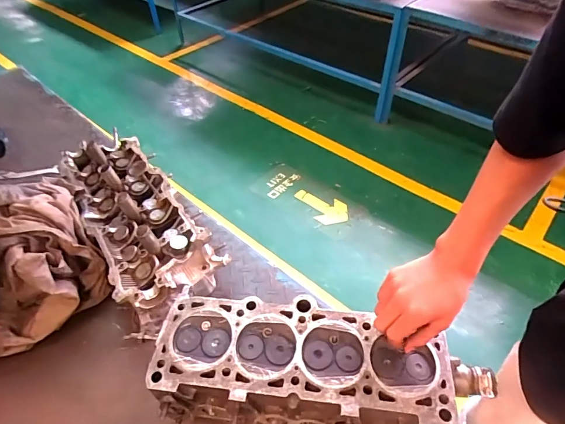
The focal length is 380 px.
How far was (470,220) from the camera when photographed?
0.450 m

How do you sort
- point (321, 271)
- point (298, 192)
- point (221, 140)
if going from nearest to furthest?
1. point (321, 271)
2. point (298, 192)
3. point (221, 140)

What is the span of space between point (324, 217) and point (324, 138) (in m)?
0.612

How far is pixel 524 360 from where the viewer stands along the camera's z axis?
17.49 inches

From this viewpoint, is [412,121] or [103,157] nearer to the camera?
[103,157]

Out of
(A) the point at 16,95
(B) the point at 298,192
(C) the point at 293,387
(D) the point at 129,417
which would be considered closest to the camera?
(C) the point at 293,387

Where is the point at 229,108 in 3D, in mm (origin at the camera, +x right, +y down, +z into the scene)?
(-335, -650, 2365)

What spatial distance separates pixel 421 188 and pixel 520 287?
62.8 centimetres

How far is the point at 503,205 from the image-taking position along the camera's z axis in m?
0.435

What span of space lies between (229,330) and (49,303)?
1.208ft

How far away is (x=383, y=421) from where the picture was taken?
0.462m

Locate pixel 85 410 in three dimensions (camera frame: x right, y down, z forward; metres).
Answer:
(-0.314, 0.316, 0.598)

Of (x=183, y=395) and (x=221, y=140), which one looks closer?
(x=183, y=395)

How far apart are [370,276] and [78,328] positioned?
1.179 metres

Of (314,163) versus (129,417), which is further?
(314,163)

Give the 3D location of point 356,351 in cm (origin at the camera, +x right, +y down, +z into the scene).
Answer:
(9.9, 18.7, 50.5)

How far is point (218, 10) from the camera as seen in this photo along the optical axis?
2597 mm

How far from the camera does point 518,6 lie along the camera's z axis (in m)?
1.673

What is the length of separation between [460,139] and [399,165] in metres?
0.358

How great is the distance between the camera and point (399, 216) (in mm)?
1835

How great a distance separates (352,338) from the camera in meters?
0.512

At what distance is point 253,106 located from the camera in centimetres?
243.8

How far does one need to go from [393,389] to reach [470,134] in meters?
1.909
